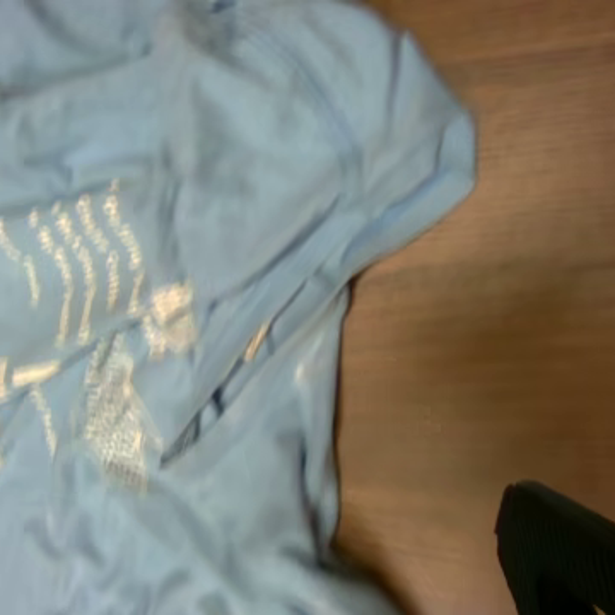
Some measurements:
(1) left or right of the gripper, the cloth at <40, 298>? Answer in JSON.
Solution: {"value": "left"}
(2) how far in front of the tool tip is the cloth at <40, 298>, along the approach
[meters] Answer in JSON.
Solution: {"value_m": 0.276}
